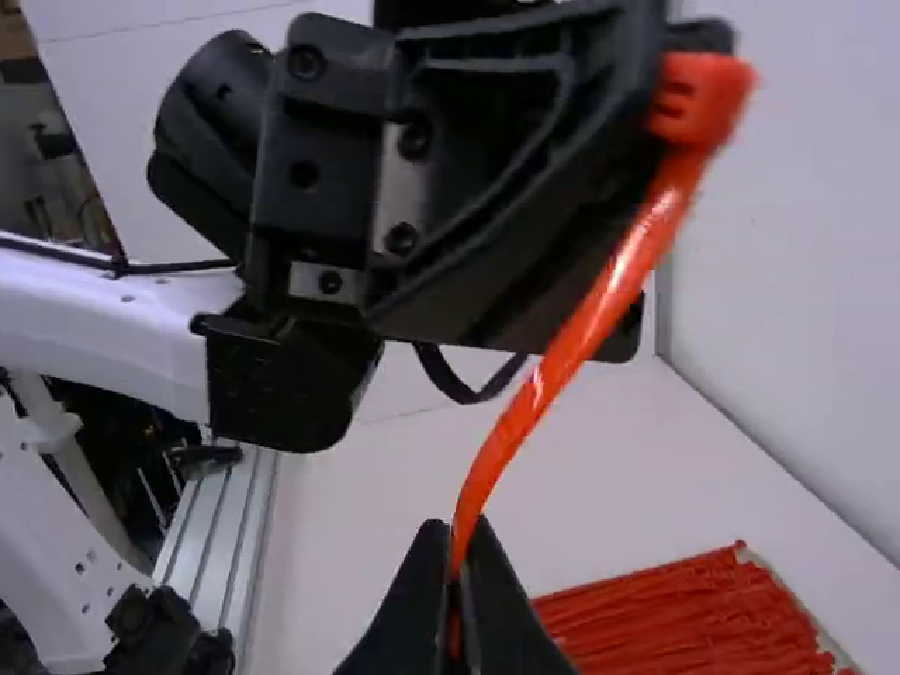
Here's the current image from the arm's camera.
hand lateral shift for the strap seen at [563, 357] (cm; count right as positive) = +1.3
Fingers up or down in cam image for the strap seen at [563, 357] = up
